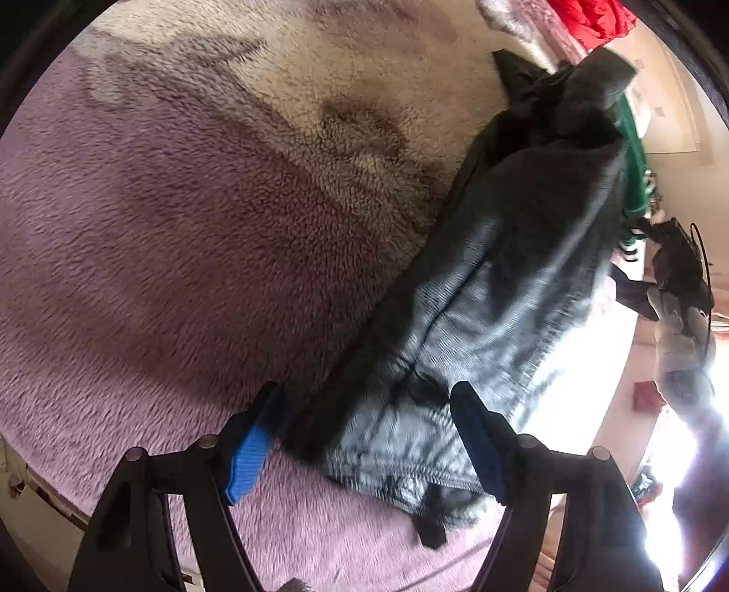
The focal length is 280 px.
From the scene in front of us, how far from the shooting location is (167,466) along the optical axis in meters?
0.060

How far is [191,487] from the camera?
0.171 ft

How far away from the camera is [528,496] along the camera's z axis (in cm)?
4.9

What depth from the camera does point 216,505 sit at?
0.158ft
